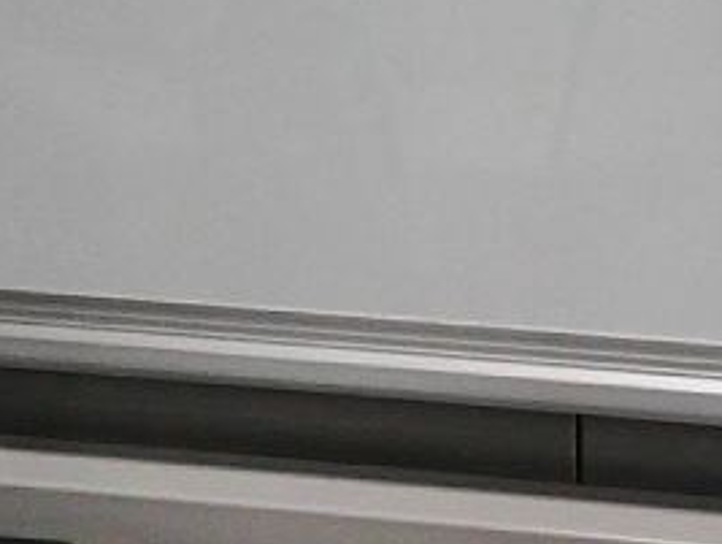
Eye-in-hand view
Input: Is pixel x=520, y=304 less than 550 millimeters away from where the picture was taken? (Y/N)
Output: Y
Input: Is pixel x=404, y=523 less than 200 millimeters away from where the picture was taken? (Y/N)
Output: N
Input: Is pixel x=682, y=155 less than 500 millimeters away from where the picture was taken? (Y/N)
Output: Y
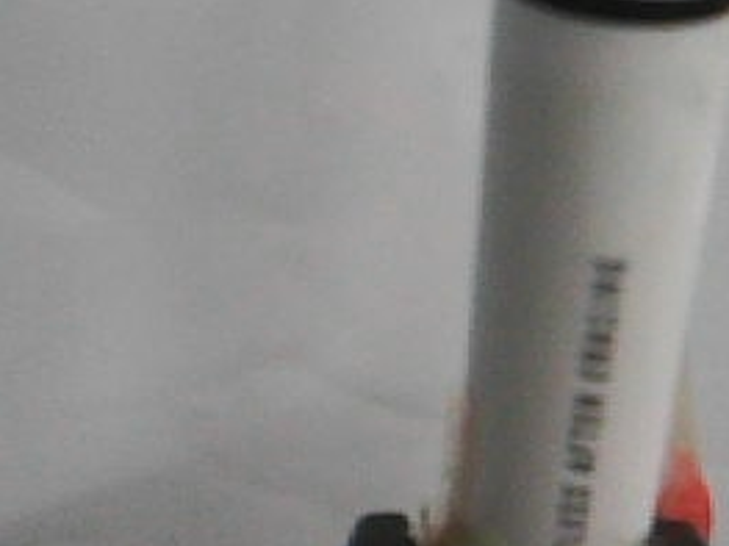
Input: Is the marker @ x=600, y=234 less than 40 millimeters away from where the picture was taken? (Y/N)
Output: N
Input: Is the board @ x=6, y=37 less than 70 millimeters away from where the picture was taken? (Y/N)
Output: N
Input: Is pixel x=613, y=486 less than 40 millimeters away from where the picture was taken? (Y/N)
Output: N
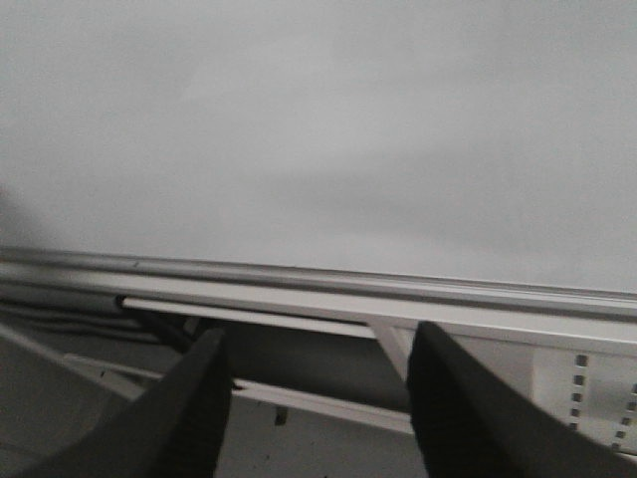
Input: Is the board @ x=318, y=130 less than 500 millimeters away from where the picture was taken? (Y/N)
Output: Y
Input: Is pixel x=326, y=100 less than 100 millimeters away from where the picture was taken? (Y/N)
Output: N
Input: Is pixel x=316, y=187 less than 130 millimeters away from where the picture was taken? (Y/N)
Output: N
